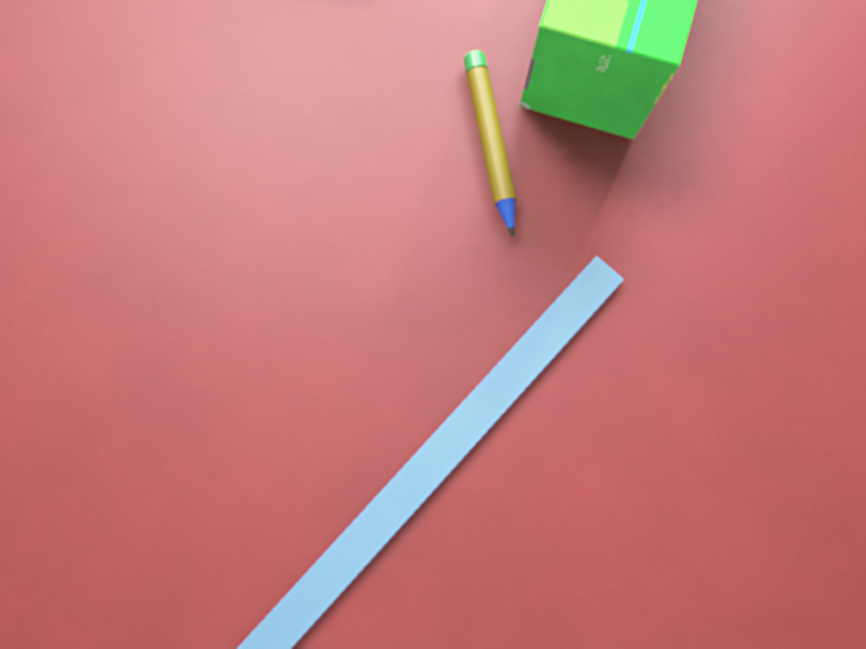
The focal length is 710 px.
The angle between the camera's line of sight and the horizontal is 79 deg.
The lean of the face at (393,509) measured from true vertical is 90 deg.
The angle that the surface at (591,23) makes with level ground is 0 deg.
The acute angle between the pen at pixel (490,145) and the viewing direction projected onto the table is 11 deg.
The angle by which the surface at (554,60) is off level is 90 deg.
